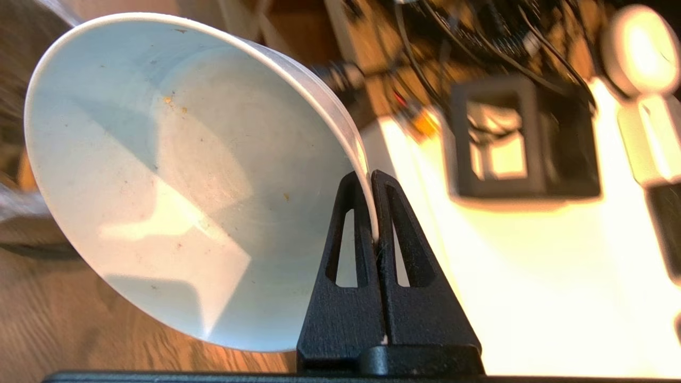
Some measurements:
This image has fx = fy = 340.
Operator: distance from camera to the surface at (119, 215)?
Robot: The surface at (119, 215) is at a depth of 15.1 cm.
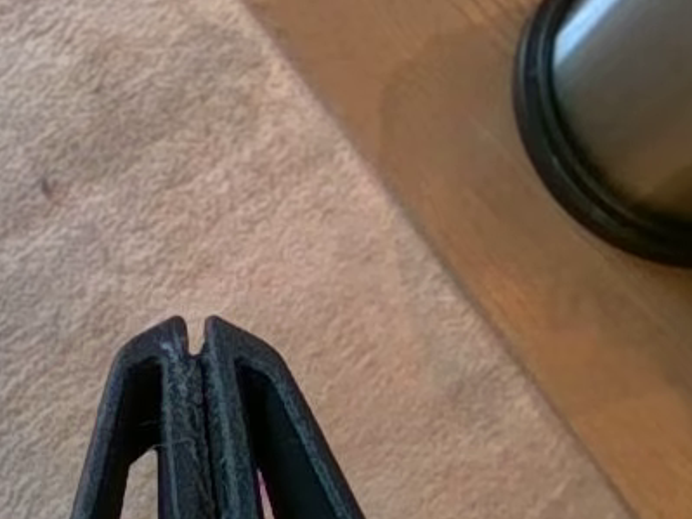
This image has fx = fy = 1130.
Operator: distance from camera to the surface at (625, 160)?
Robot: The surface at (625, 160) is at a depth of 77.0 cm.
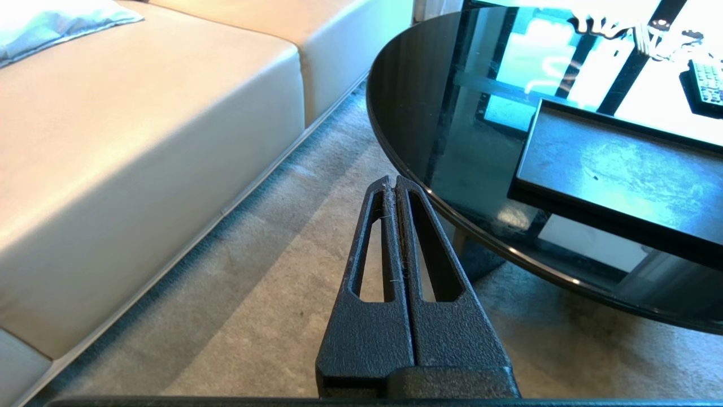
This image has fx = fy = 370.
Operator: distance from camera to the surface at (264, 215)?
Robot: The surface at (264, 215) is at a depth of 108.8 cm.
